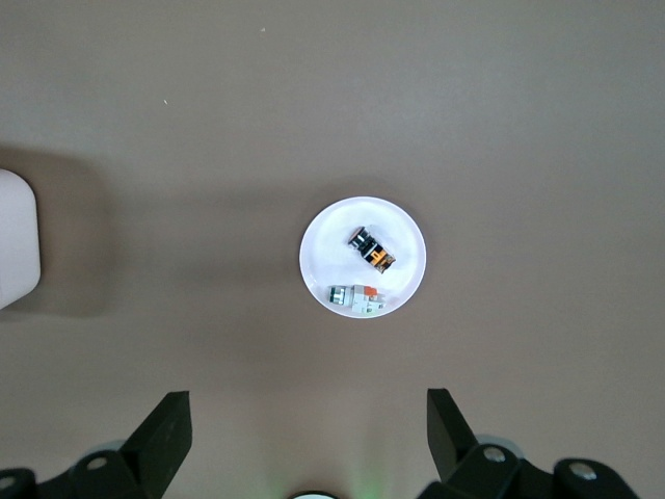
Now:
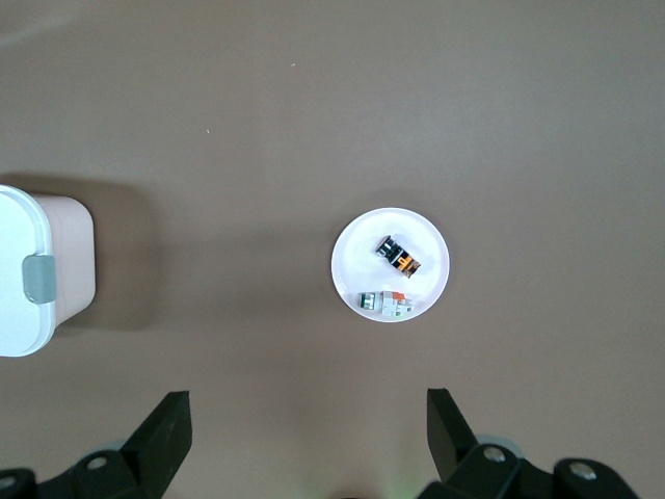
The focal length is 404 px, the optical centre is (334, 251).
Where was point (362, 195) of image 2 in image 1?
[335, 181]
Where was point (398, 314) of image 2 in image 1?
[369, 310]
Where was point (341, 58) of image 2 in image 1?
[317, 25]
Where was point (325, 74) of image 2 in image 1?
[299, 42]
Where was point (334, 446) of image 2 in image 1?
[298, 441]
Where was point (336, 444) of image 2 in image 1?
[300, 439]
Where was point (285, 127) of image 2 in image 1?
[252, 101]
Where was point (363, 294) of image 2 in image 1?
[333, 288]
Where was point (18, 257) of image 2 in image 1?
out of view
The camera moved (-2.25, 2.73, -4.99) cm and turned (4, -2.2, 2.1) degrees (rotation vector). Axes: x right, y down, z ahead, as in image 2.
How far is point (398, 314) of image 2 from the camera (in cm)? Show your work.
In image 1: (369, 310)
Lens distortion: small
Corrected for the turn = (369, 310) rotated by (-4, 2.2, -2.1) degrees = (388, 338)
Parallax in y = 338 − 314 = 24 px
Pixels from centre = 338 − 251 = 87 px
Depth = (focal length × move down − pixels from centre × move ahead) / parallax = (404 × 2.73 − 87 × (-4.99)) / 24 = (1102.92 − (-434.13)) / 24 = 1537.05 / 24 = 64.0 cm
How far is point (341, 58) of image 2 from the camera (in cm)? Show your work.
In image 1: (317, 25)
Lens distortion: small
Corrected for the turn = (317, 25) rotated by (-4, 2.2, -2.1) degrees = (325, 61)
Parallax in x = 325 − 341 = -16 px
Pixels from centre = 325 − 334 = -9 px
Depth = (focal length × move right − pixels from centre × move ahead) / parallax = (404 × (-2.25) − (-9) × (-4.99)) / (-16) = (-909 − 44.91) / (-16) = -953.91 / (-16) = 59.6 cm
